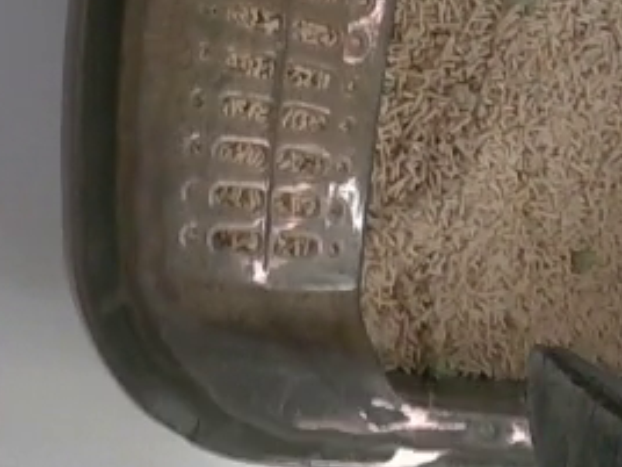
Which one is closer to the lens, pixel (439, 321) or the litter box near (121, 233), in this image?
the litter box near (121, 233)
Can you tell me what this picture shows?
It shows a dark, round-cornered container holding lots of small tan pellets, with a shiny slotted section along its left side.
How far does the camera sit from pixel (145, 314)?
20.9cm
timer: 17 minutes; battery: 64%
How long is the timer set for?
The timer is set for 17 minutes.
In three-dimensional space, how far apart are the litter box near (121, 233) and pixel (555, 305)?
18.5cm
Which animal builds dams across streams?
Beavers build dams across streams.
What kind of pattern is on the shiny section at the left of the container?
It has rows of rounded slots arranged in two columns, with small dots beside them.
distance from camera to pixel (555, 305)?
33.1cm
